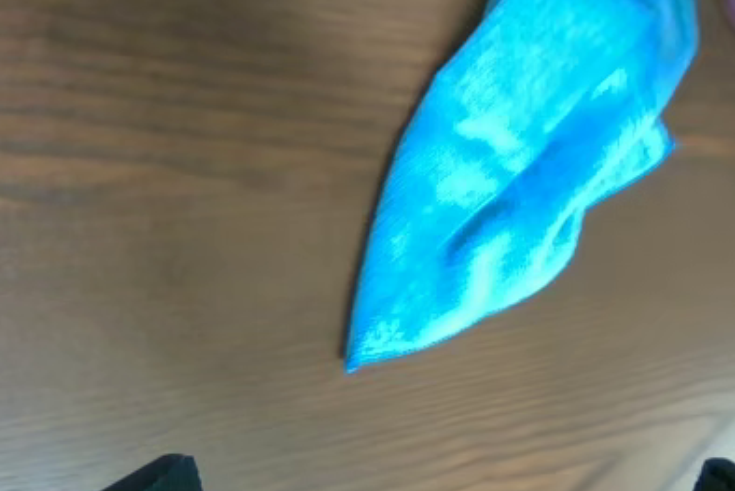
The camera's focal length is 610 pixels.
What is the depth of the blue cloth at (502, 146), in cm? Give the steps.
Physical span ~ 11.7 cm
Edges: (424, 97), (593, 203)
Span in pixels = sqrt((593 - 424)**2 + (203 - 97)**2) = 199 px
Depth = focal length * physical span / span in pixels = 610 * 11.7 / 199 = 35.9 cm
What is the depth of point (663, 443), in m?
0.391
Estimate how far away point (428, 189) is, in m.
0.311
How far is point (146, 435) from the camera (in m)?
0.253
